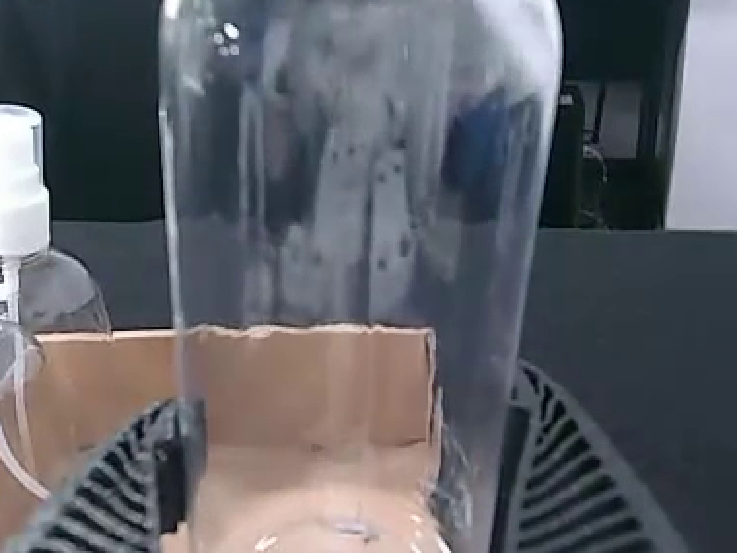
Does the spot at [323, 394] lie beyond 50 millimeters of the camera? Reply YES or NO. YES
distance camera the spot at [179, 435]
Tell me briefly. 114 millimeters.
How far apart, point to point, are the spot at [457, 339] and the spot at [683, 123]? Answer in a sentence. My estimate is 1736 millimeters.
Estimate the true distance between the spot at [129, 487] and the spot at [323, 394]. Tell me briefly. Just about 26 millimeters.
Tell me the distance from the viewpoint to the spot at [214, 80]. Answer in a sentence. That's 88 millimeters.
Estimate the camera's range to the spot at [457, 339]. Answer in a sentence. The depth is 99 millimeters.
